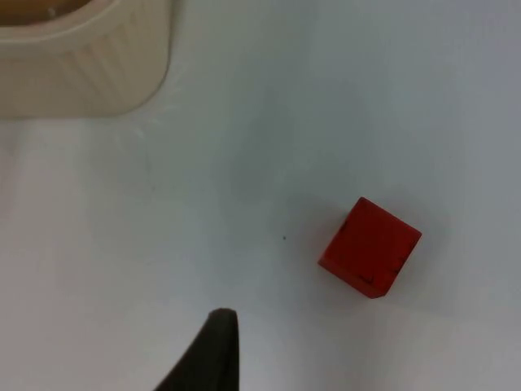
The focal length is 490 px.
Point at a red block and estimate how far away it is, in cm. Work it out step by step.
Pixel: (368, 252)
Endpoints: (348, 284), (391, 215)
Apparent size = √((391 − 348)² + (284 − 215)²) = 81 px
Physical size ≈ 6.1 cm
Depth = focal length × physical size ÷ apparent size = 490 × 6.1 ÷ 81 = 36.9 cm
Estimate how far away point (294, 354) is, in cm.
37.4
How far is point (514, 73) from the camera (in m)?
0.42
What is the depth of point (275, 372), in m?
0.37
